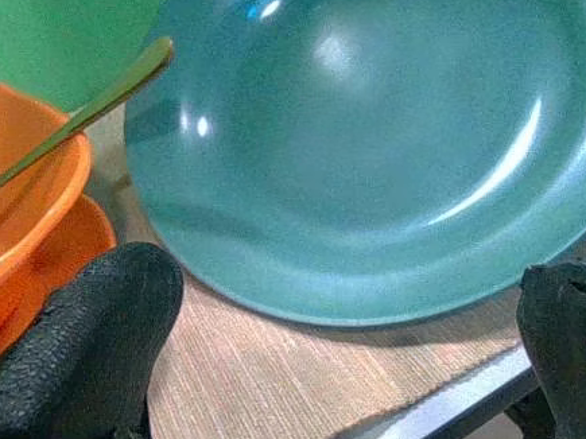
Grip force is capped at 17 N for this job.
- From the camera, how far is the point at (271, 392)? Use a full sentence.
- The camera's distance to the point at (271, 392) comes out to 190 mm.
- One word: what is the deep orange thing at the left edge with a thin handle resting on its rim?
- Bowl
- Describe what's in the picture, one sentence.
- A large shiny teal plate sits on a beige streaked surface, with orange dishes and a thin golden-green handle to its left and dark gripper fingers at the bottom corners.
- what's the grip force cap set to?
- The grip force cap is 17 N.
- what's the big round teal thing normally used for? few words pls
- serving food
